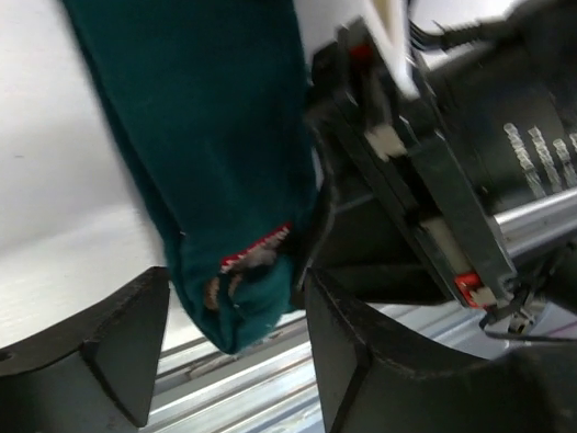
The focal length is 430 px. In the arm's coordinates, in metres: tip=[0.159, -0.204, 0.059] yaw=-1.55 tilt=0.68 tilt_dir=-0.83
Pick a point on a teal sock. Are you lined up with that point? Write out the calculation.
Teal sock: pixel (212, 145)
Spot straight below the gripper: (183, 224)
Gap right in the picture ≈ 0.015 m
Gap up in the picture ≈ 0.033 m
Picture right, in the arm's axes = (cos(yaw), sin(yaw)) = (cos(-1.55), sin(-1.55)) = (0.021, -1.000)
Picture up, in the arm's axes = (-sin(yaw), cos(yaw)) = (1.000, 0.021)
Move = gap right × picture right + gap up × picture up = 0.015 × (0.021, -1.000) + 0.033 × (1.000, 0.021) = (0.033, -0.014) m
Target = tip + move = (0.159, -0.204) + (0.033, -0.014) = (0.192, -0.218) m
Distance to move = √(0.033² + (-0.014)²) = 0.036 m
Lined up (within 0.02 m)? 0.036 ≥ 0.02, so no
